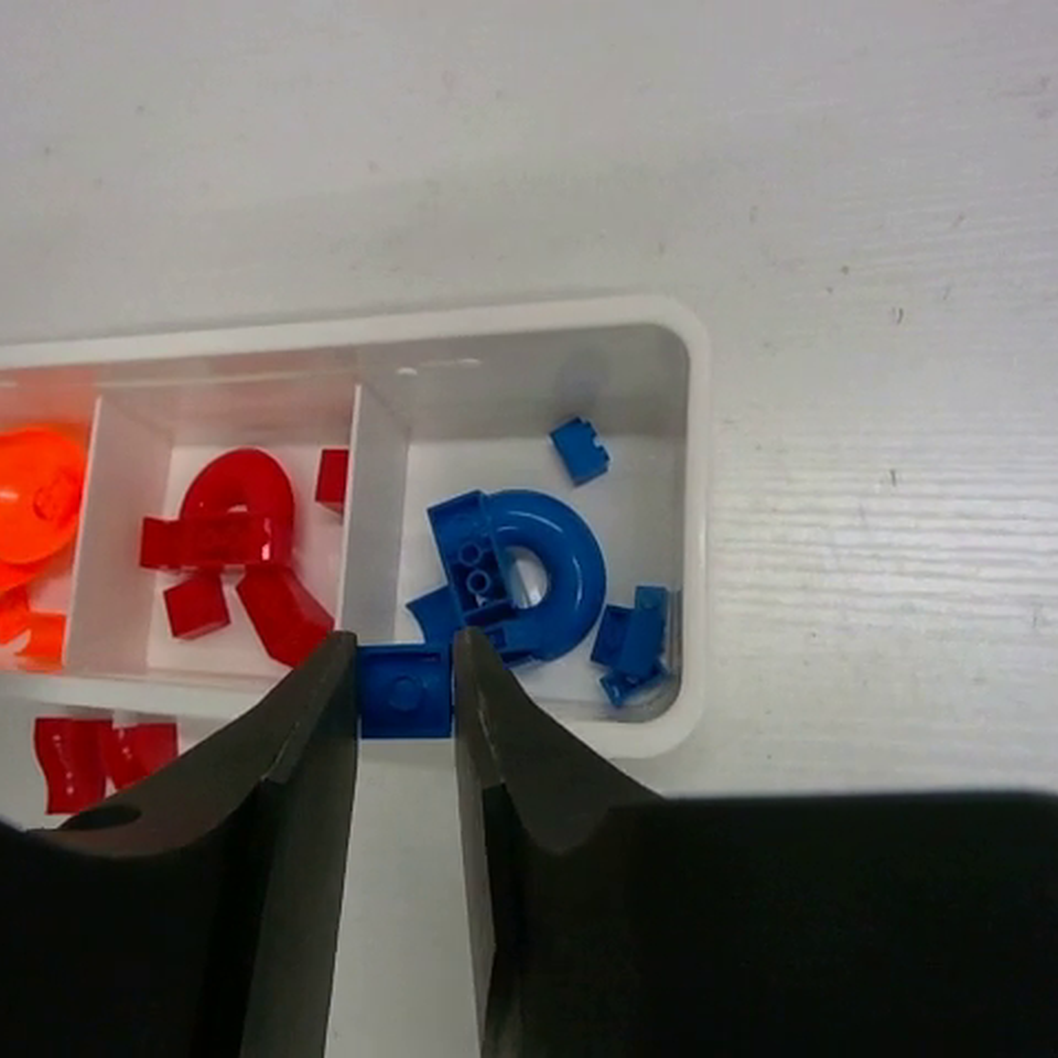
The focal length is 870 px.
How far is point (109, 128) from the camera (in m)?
0.338
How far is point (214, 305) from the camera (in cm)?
30.5
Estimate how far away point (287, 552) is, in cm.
25.5
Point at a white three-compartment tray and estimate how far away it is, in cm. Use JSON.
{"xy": [444, 402], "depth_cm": 24.0}
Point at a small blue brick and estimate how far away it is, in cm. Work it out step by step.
Pixel: (576, 439)
Opposite edges: (567, 422), (594, 477)
Size in pixels = √((594 - 567)² + (477 - 422)²) = 61 px
Physical size ≈ 1.7 cm
Distance from the camera = focal length × physical size / size in pixels = 870 × 1.7 / 61 = 24.2 cm
